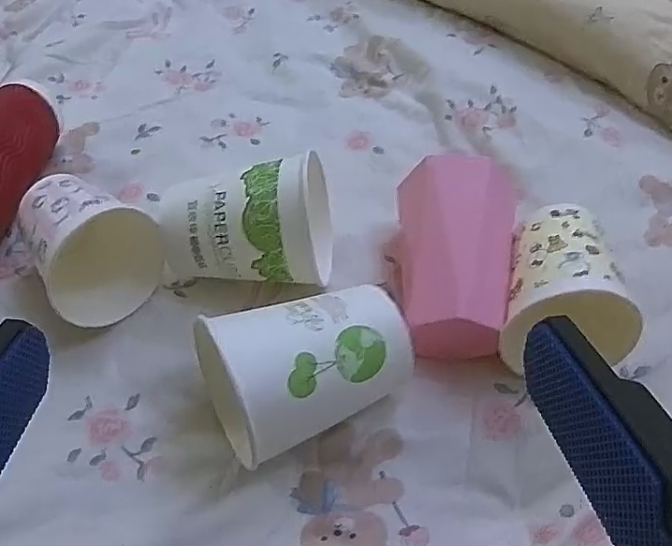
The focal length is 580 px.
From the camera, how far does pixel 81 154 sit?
0.383 m

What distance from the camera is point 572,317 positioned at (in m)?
0.248

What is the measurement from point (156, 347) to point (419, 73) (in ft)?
0.947

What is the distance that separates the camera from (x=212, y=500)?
0.246 meters

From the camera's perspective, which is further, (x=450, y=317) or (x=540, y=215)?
(x=540, y=215)

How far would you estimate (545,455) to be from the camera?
25.7cm

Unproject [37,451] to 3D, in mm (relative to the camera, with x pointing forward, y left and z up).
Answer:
(250, 143, -95)

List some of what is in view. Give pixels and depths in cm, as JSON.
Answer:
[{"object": "bear-print cup", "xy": [569, 279], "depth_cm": 24.4}, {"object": "globe-print cup", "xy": [300, 374], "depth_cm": 22.5}, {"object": "pink faceted cup", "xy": [455, 252], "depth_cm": 27.6}, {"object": "small patterned cup", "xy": [87, 246], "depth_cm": 27.1}, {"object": "floral bedsheet", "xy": [216, 59], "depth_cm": 45.8}]

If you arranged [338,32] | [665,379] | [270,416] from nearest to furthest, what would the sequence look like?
1. [270,416]
2. [665,379]
3. [338,32]

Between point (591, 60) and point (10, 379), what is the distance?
0.440 metres

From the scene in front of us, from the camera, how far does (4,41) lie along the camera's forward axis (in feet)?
1.519

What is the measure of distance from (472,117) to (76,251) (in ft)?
0.923

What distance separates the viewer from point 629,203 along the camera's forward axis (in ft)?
1.114

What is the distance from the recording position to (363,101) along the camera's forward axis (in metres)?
0.426

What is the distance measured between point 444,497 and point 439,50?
34.7cm

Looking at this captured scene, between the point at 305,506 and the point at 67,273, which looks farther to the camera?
the point at 67,273

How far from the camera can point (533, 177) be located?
359mm

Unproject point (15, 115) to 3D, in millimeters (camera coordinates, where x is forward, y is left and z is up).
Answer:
(329, 212, 97)
